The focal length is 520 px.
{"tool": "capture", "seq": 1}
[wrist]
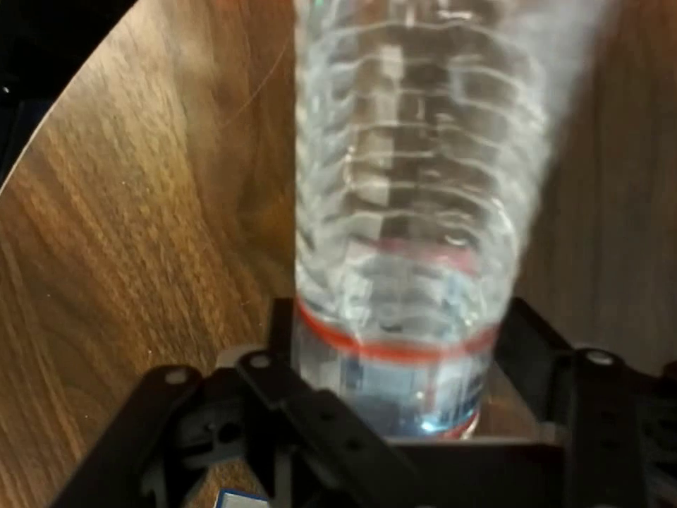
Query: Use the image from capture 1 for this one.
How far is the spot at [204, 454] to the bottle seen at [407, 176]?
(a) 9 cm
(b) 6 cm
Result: a
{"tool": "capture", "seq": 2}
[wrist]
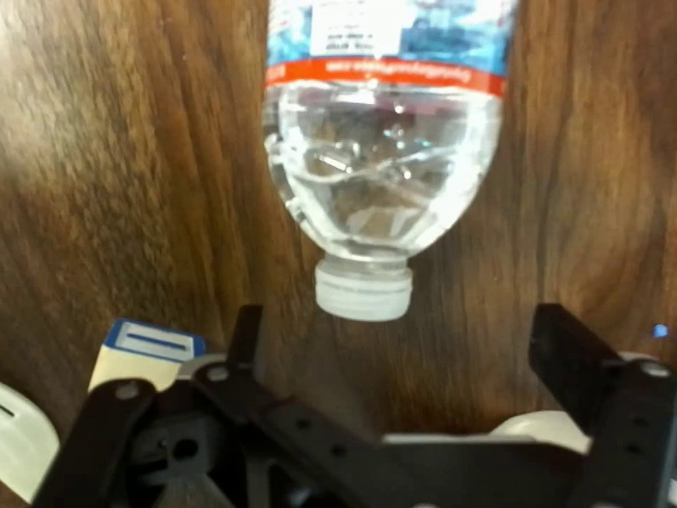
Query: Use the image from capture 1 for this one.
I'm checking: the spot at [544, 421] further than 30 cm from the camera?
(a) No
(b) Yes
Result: a
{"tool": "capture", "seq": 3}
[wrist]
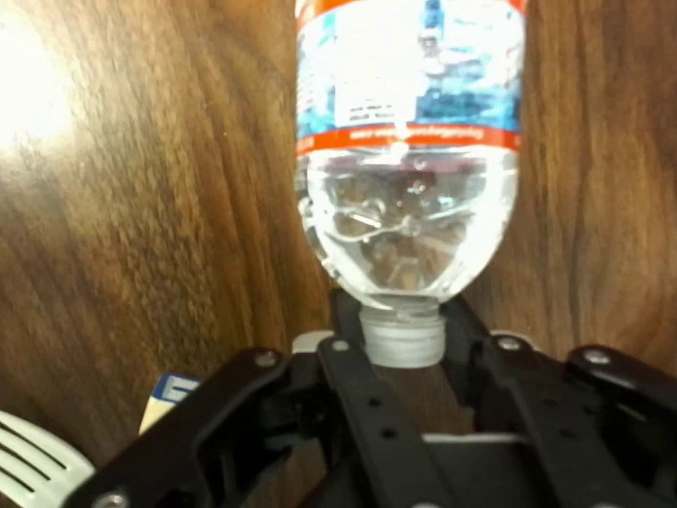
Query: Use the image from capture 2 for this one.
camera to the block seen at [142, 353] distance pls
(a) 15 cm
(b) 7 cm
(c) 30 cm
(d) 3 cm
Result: a
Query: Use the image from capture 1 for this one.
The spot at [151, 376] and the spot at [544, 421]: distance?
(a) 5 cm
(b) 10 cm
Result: b
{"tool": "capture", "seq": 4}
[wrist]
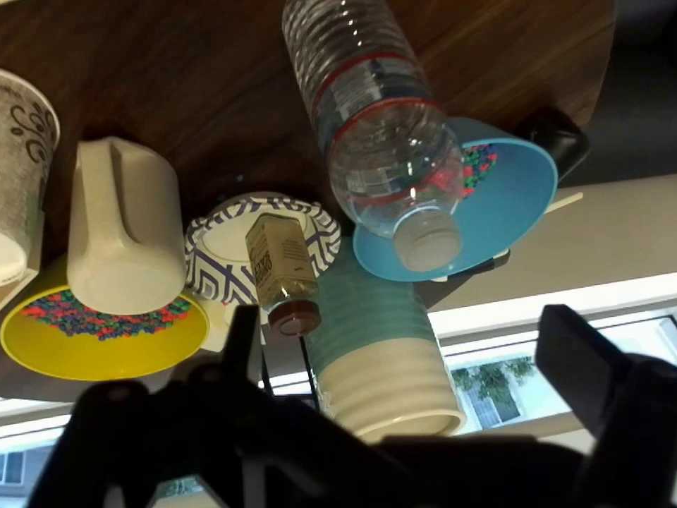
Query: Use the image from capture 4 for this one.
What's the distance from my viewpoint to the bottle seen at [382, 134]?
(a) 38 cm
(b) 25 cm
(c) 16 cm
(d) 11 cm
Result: b
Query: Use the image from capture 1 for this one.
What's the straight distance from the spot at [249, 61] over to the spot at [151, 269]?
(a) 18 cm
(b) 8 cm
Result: b
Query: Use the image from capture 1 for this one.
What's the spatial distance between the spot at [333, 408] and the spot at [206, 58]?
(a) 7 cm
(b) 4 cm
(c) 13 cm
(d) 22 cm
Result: c
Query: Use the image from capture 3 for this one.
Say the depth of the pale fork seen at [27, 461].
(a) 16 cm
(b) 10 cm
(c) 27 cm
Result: a
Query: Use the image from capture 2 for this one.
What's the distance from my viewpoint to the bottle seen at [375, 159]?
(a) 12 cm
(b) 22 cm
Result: a
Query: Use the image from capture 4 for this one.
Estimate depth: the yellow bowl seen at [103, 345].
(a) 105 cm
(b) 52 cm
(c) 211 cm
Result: b
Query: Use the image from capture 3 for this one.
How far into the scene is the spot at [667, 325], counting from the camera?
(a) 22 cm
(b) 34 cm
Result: a
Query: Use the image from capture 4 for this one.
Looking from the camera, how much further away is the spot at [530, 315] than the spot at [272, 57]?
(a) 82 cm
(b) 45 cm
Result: a
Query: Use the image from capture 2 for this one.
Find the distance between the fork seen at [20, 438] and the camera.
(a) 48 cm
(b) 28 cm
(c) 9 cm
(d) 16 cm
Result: d
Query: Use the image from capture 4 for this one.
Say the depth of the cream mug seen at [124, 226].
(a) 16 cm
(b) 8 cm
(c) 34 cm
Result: c
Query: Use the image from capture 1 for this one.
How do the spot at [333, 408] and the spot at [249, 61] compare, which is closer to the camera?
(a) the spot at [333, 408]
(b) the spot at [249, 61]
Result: a
